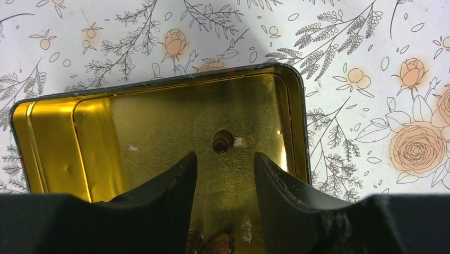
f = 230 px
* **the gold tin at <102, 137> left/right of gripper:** left
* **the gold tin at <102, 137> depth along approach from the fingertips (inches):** 1.2
